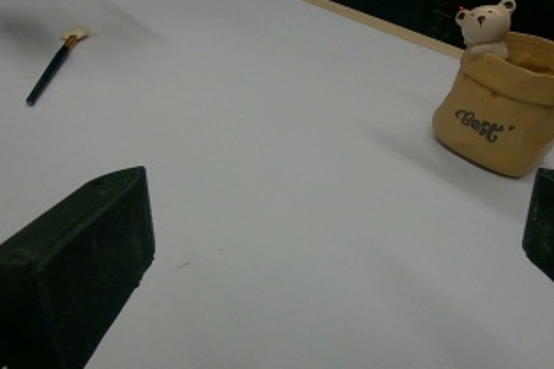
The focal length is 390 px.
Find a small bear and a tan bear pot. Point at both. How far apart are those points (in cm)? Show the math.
Small bear: at (482, 22), depth ≈ 23.2 cm
Tan bear pot: at (503, 112), depth ≈ 24.0 cm
Difference across the image ≈ 5.6 cm
Depth difference = 24.0 - 23.2 = 0.8 cm
Distance = √(difference across the image² + depth difference²) = √(5.6² + 0.8²) = 5.7 cm
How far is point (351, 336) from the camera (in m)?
0.166
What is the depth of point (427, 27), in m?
1.876
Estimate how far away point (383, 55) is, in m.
0.437
